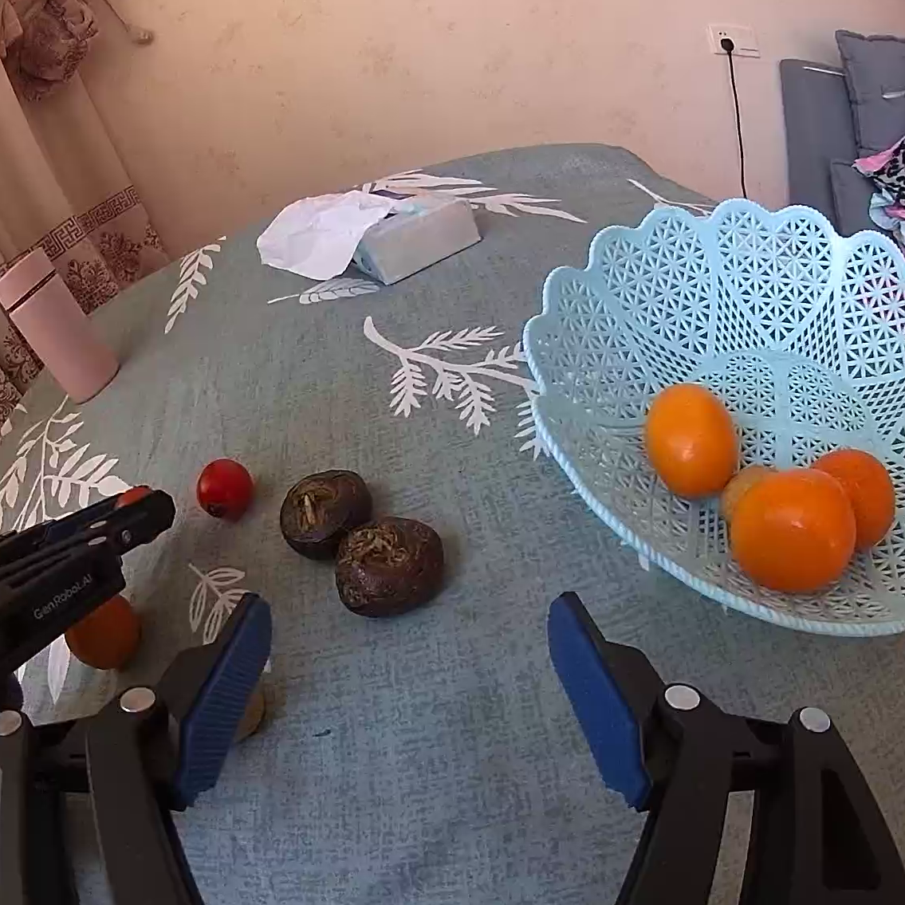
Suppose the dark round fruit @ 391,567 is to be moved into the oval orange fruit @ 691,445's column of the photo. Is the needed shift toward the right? yes
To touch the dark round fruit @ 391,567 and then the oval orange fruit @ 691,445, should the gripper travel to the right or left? right
